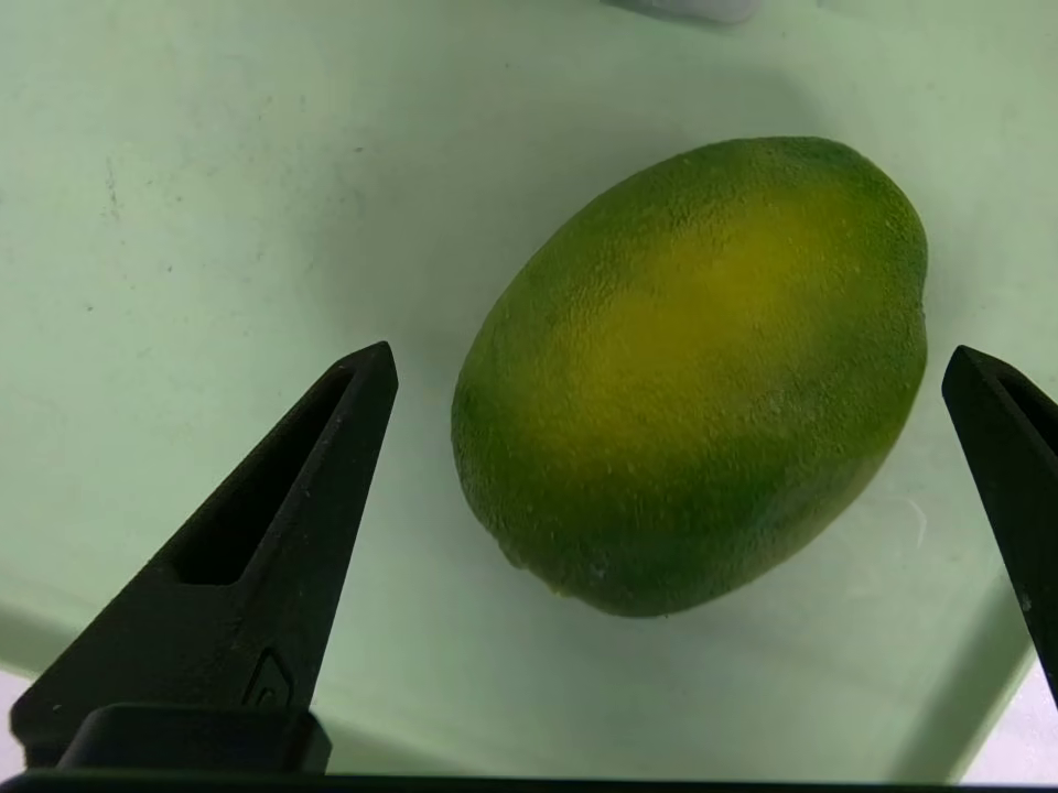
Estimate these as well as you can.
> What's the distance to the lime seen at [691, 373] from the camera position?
Approx. 9 cm.
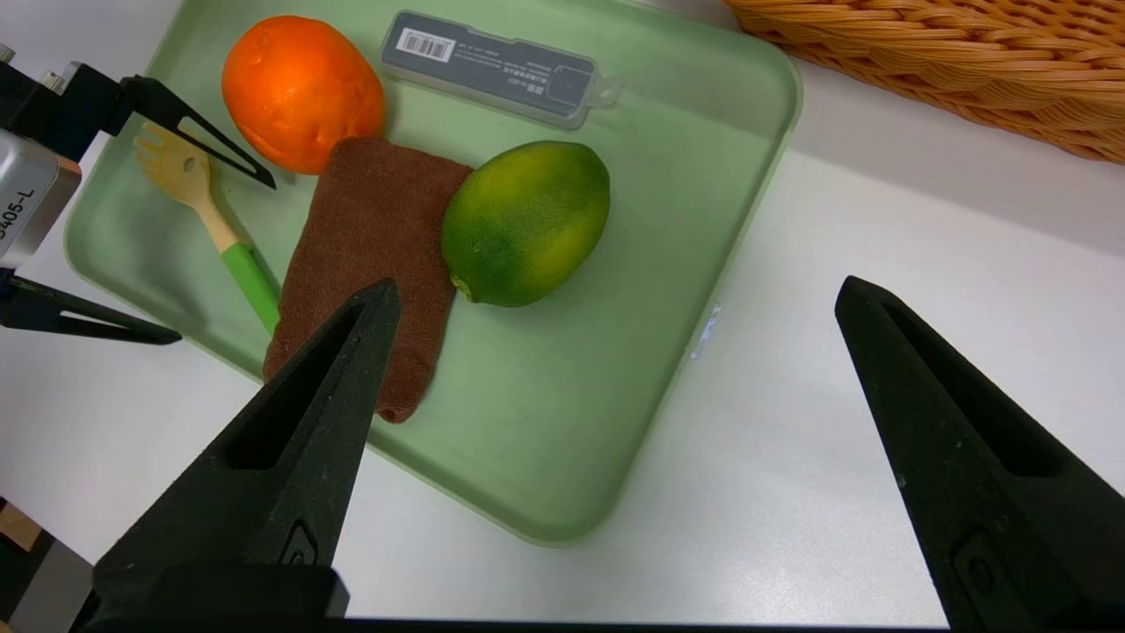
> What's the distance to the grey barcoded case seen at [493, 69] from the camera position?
Approx. 31 cm.
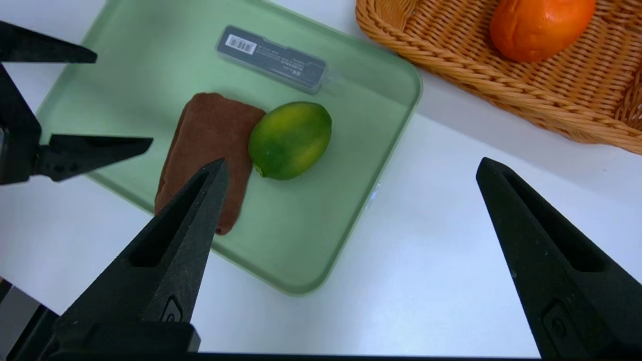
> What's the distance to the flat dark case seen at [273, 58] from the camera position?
Approx. 35 cm.
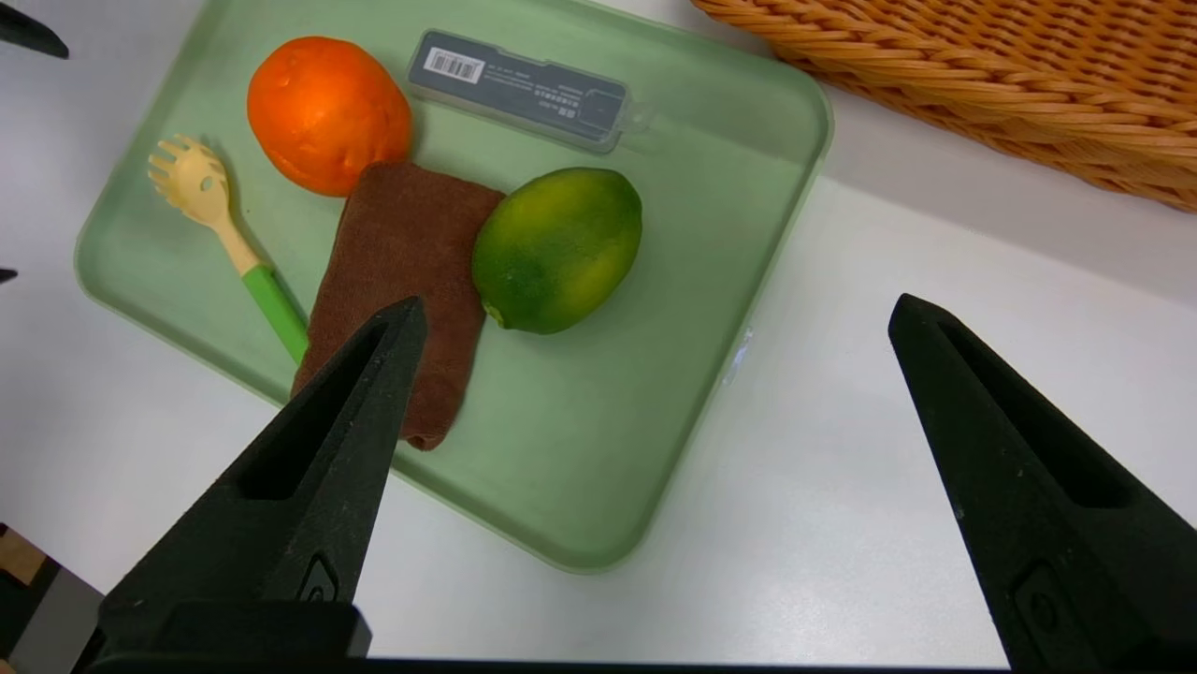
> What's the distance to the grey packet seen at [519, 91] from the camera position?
Approx. 32 cm.
